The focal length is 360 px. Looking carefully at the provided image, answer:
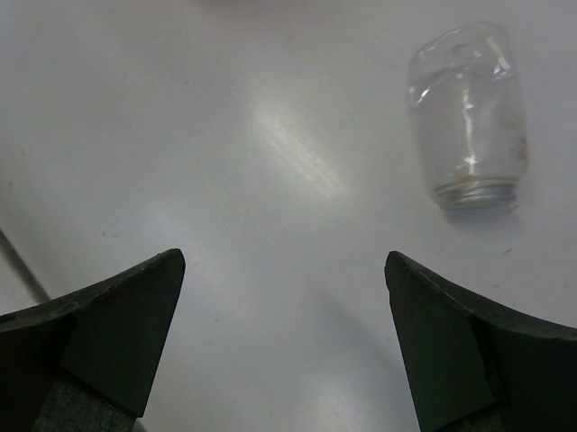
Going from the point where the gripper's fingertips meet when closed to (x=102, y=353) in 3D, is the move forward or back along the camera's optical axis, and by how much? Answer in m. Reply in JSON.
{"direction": "back", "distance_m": 0.059}

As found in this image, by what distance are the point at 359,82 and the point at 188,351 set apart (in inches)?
12.13

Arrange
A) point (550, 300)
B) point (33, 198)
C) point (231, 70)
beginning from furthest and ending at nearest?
point (33, 198) > point (231, 70) > point (550, 300)

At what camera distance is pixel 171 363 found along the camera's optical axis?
0.35 meters

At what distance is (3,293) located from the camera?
40.0 cm

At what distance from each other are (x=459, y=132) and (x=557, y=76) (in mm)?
92

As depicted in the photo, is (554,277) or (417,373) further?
(554,277)

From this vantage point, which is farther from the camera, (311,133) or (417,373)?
(311,133)

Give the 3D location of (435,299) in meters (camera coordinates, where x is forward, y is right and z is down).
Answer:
(0.095, 0.037, 0.023)

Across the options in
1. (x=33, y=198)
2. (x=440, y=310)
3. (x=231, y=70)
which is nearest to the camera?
(x=440, y=310)

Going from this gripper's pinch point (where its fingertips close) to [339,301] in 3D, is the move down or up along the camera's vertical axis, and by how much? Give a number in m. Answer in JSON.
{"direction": "down", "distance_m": 0.060}

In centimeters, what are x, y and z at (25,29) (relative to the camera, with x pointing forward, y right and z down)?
(42.2, -32.6, -22.2)

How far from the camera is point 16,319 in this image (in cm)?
7.7

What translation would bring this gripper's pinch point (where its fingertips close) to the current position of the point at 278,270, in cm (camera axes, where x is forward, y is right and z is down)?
(18.5, -1.2, 3.5)

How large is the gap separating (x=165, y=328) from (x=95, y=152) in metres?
0.33

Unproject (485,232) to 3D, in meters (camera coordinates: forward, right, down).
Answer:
(0.294, 0.158, 0.016)

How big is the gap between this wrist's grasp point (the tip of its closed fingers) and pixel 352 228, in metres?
0.18

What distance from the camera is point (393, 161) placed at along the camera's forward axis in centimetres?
31.5

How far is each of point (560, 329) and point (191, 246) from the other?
0.33 meters

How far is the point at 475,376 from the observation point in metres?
0.07

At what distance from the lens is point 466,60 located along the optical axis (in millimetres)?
305

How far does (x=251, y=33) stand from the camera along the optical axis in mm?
354

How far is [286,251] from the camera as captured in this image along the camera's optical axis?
0.33 meters

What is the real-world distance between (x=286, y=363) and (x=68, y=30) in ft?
1.45

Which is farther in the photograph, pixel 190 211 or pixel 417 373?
pixel 190 211

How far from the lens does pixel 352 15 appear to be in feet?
1.08

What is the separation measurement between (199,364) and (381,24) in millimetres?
368
